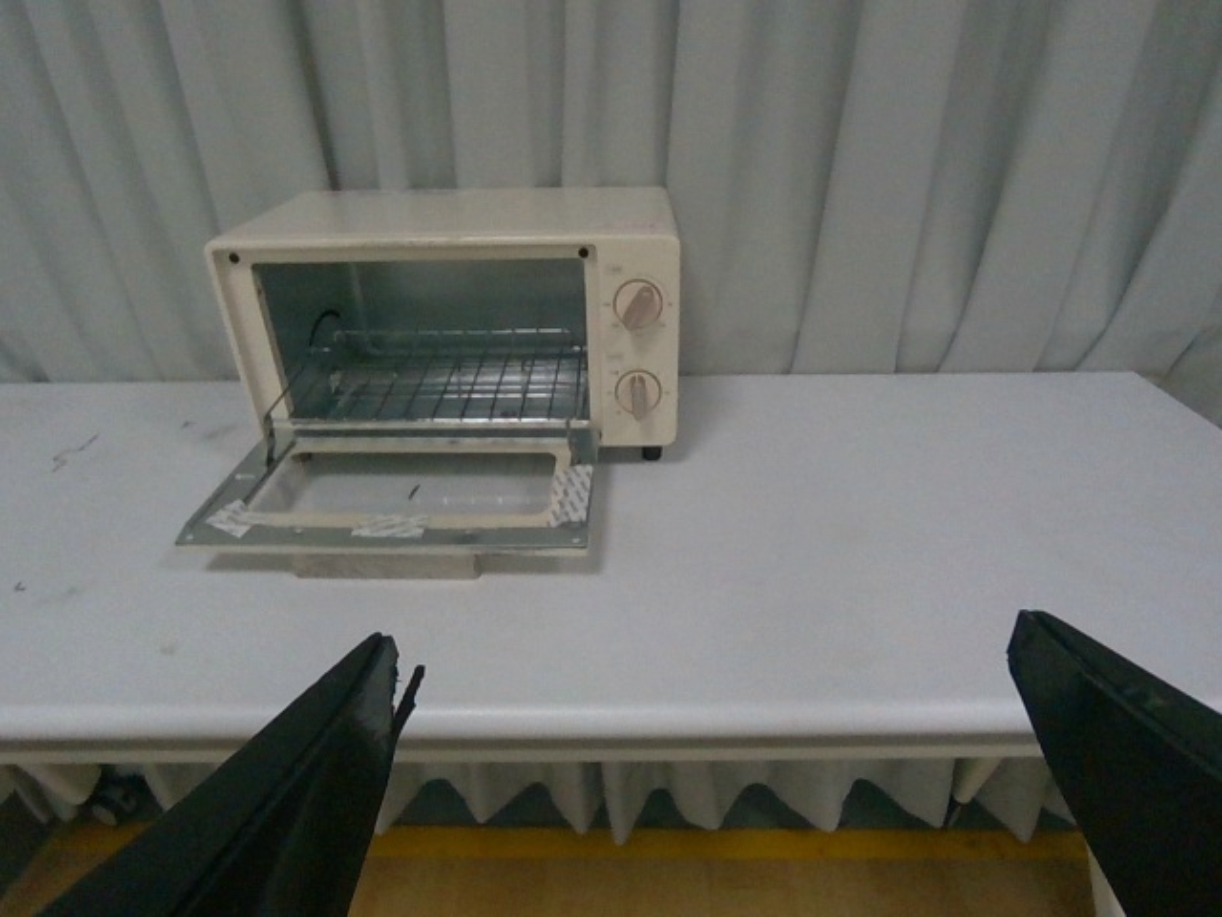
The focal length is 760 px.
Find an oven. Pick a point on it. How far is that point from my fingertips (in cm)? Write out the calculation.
Where the fingertips would meet: pixel (671, 638), depth: about 10.0 cm
Oven: pixel (443, 348), depth: about 77.2 cm
Ahead = object depth - fingertip depth = 77.2 - 10.0 = 67.2 cm
Right of the fingertips: about -17.8 cm
Down from the fingertips: about -14.3 cm
Distance = sqrt(ahead^2 + right^2 + down^2) = sqrt(67.2^2 + (-17.8)^2 + (-14.3)^2) = 71.0 cm
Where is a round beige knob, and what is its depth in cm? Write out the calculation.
Position in the image: (638, 300)
Opposite edges: (621, 321), (655, 287)
Apparent size = sqrt((655 - 621)^2 + (321 - 287)^2) = 48 px
Actual size: about 3.7 cm
Distance = focal length * actual size / apparent size = 760 * 3.7 / 48 = 58.6 cm
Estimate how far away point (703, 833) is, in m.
1.046
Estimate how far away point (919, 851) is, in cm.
101.9
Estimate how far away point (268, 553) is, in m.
0.500
